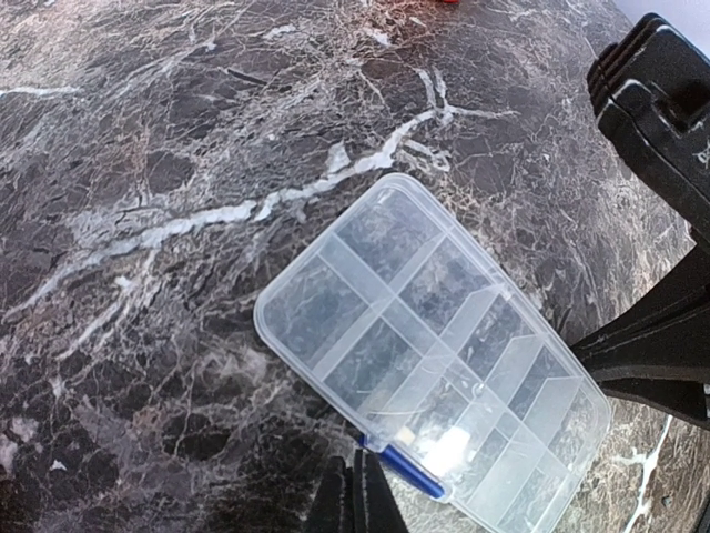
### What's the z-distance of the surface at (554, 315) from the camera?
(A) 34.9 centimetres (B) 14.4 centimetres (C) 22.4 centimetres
B

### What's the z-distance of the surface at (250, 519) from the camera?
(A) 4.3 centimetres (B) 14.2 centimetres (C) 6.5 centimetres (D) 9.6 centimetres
D

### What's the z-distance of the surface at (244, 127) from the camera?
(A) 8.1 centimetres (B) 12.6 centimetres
B

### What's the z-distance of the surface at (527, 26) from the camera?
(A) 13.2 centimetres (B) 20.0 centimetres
B

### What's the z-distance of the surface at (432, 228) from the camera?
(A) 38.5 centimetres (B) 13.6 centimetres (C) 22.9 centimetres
B

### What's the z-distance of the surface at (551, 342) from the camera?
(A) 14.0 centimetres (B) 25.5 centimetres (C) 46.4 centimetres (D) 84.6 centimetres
A

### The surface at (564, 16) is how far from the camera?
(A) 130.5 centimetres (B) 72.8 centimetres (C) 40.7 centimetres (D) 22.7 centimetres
D

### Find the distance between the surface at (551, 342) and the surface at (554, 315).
1.2 centimetres

